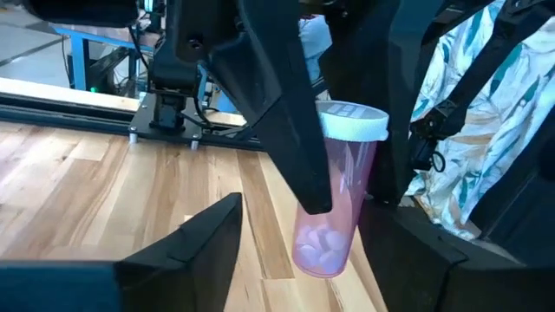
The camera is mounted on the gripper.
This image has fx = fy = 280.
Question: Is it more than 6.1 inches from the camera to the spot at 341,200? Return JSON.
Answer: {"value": false}

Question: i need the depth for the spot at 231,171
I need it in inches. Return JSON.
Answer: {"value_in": 19.7}

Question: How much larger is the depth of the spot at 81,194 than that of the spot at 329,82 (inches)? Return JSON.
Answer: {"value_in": 9.7}

